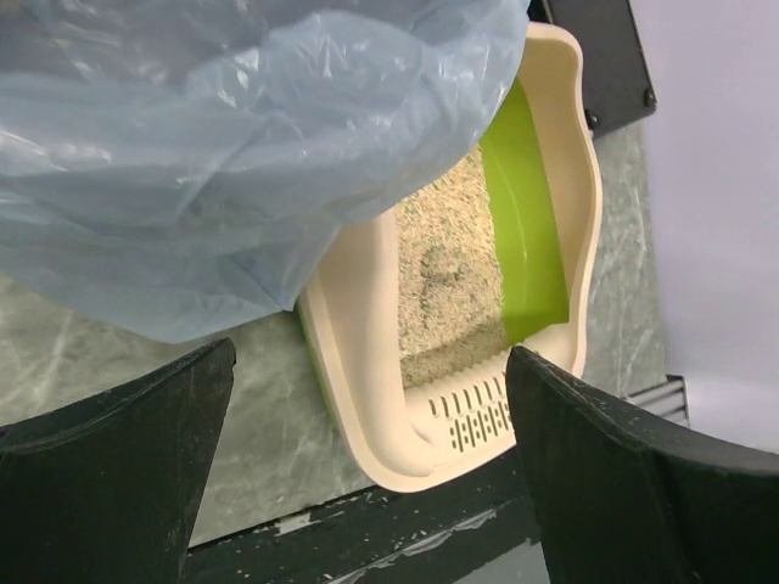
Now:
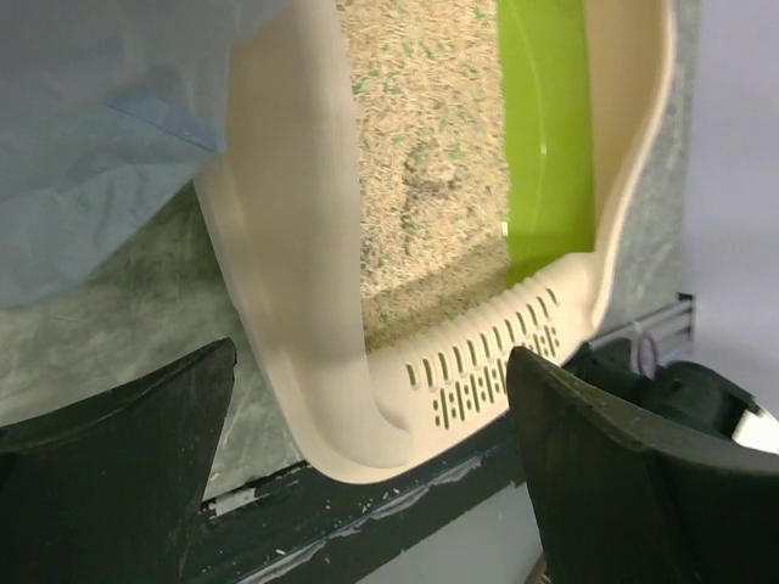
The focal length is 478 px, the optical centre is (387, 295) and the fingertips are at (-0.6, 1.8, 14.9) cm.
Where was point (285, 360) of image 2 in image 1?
[346, 388]
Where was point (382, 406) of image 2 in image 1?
[413, 425]
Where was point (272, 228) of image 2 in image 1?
[341, 295]
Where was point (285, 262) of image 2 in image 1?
[349, 315]
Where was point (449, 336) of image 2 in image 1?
[460, 381]
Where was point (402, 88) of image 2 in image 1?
[417, 209]
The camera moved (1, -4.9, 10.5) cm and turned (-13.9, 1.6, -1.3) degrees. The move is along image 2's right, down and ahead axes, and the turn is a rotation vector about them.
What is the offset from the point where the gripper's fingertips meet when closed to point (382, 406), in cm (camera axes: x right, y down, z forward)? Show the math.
Same point in image 1: (413, 425)
Lens distortion: small
With the camera's turn undone = (413, 425) rotated by (13.9, -1.6, 1.3) degrees = (397, 306)
Parallax in y = 306 - 406 = -100 px
Pixels from centre = 306 - 295 = 11 px
Depth = (focal length * move down - pixels from centre * move ahead) / parallax = (478 * (-4.9) - 11 * 10.5) / (-100) = (-2342.2 - 115.5) / (-100) = -2457.7 / (-100) = 24.6 cm
Right of the camera = (x - centre x) * depth / focal length = (382 - 387) * 24.6 / 478 = -0.3 cm
Down from the camera = (y - centre y) * depth / focal length = (406 - 295) * 24.6 / 478 = 5.7 cm
Offset = (right, down, depth) - fingertips = (-0.3, 5.7, 24.6) - (-0.6, 1.8, 14.9) = (0.3, 3.9, 9.7) cm
If I closed now, would that point be between the fingertips? no
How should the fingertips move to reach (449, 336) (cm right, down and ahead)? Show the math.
Same point in image 1: (460, 381)
Lens distortion: small
With the camera's turn undone = (460, 381) rotated by (13.9, -1.6, 1.3) degrees = (445, 265)
Parallax in y = 265 - 336 = -71 px
Pixels from centre = 265 - 295 = -30 px
Depth = (focal length * move down - pixels from centre * move ahead) / parallax = (478 * (-4.9) - (-30) * 10.5) / (-71) = (-2342.2 - (-315)) / (-71) = -2027.2 / (-71) = 28.6 cm
Right of the camera = (x - centre x) * depth / focal length = (449 - 387) * 28.6 / 478 = 3.7 cm
Down from the camera = (y - centre y) * depth / focal length = (336 - 295) * 28.6 / 478 = 2.5 cm
Offset = (right, down, depth) - fingertips = (3.7, 2.5, 28.6) - (-0.6, 1.8, 14.9) = (4.3, 0.7, 13.7) cm
If I closed now, would that point be between the fingertips? no
